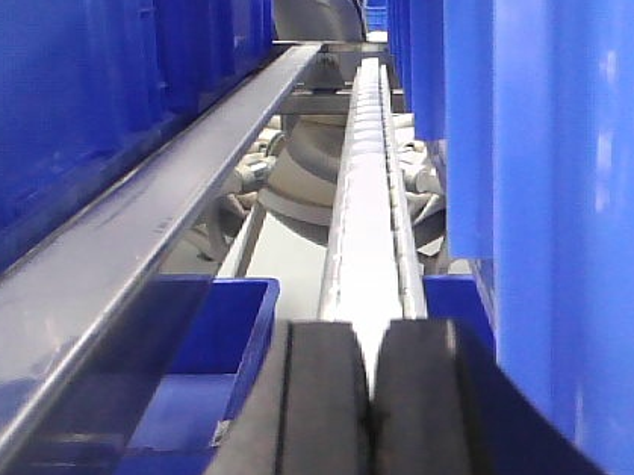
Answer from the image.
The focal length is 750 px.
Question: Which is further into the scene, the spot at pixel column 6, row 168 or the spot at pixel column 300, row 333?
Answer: The spot at pixel column 6, row 168

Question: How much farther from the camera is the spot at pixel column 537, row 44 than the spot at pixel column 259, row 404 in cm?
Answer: About 7.2 centimeters

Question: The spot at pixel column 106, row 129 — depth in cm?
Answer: About 43.3 centimeters

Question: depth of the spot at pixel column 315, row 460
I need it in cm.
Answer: About 8.0 centimeters

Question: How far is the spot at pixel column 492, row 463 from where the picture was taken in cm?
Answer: About 7.8 centimeters

